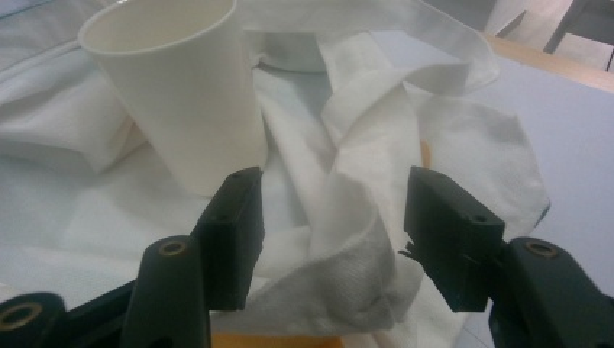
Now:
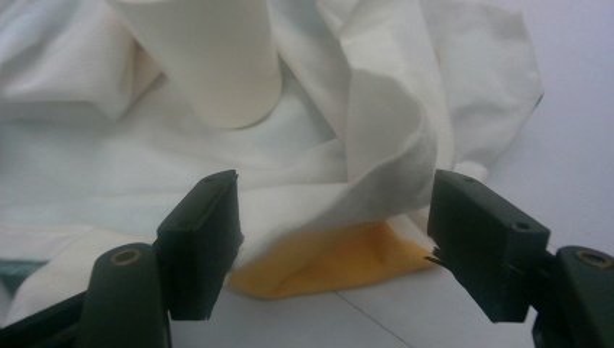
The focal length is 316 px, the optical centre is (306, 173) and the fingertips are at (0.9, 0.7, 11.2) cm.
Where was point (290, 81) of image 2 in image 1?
[276, 159]
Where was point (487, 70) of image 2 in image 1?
[480, 172]
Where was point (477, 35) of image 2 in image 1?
[470, 134]
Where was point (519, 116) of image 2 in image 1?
[518, 228]
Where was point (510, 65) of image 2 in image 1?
[507, 170]
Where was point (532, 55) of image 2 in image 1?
[532, 162]
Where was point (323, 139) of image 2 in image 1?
[296, 224]
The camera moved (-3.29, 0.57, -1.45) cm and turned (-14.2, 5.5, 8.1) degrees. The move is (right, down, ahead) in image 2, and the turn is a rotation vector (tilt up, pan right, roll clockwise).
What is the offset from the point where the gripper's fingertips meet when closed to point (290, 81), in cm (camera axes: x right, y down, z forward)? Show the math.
In image 1: (276, 159)
Lens distortion: small
With the camera's turn undone = (276, 159) rotated by (14.2, -5.5, -8.1) degrees = (236, 84)
Shift in x = 236 − 290 = -54 px
Pixels from centre = 236 − 306 = -70 px
Depth = (focal length × move right − pixels from centre × move ahead) ÷ shift = (316 × (-3.29) − (-70) × (-1.45)) ÷ (-54) = (-1039.64 − 101.5) ÷ (-54) = -1141.14 ÷ (-54) = 21.1 cm
Right of the camera = (x − centre x) × depth ÷ focal length = (290 − 306) × 21.1 ÷ 316 = -1.1 cm
Down from the camera = (y − centre y) × depth ÷ focal length = (81 − 173) × 21.1 ÷ 316 = -6.1 cm
From the fingertips = (right, down, depth) − fingertips = (-1.1, -6.1, 21.1) − (0.9, 0.7, 11.2) = (-2.0, -6.8, 9.9) cm
Would the fingertips close on that exact spot? no
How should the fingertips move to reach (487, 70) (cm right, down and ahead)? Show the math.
In image 1: (480, 172)
Lens distortion: small
With the camera's turn undone = (480, 172) rotated by (14.2, -5.5, -8.1) degrees = (441, 71)
Shift in x = 441 − 487 = -46 px
Pixels from centre = 441 − 306 = 135 px
Depth = (focal length × move right − pixels from centre × move ahead) ÷ shift = (316 × (-3.29) − 135 × (-1.45)) ÷ (-46) = (-1039.64 − (-195.75)) ÷ (-46) = -843.89 ÷ (-46) = 18.3 cm
Right of the camera = (x − centre x) × depth ÷ focal length = (487 − 306) × 18.3 ÷ 316 = 10.5 cm
Down from the camera = (y − centre y) × depth ÷ focal length = (70 − 173) × 18.3 ÷ 316 = -6.0 cm
From the fingertips = (right, down, depth) − fingertips = (10.5, -6.0, 18.3) − (0.9, 0.7, 11.2) = (9.6, -6.7, 7.1) cm
Would the fingertips close on that exact spot? no
